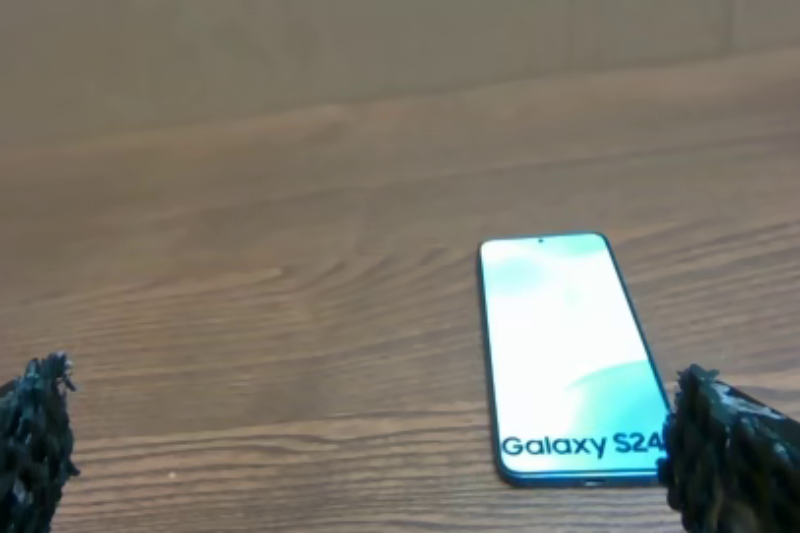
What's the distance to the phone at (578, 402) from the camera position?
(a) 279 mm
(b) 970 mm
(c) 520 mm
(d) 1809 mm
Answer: (a)
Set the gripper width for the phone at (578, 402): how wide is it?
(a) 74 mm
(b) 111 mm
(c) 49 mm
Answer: (a)
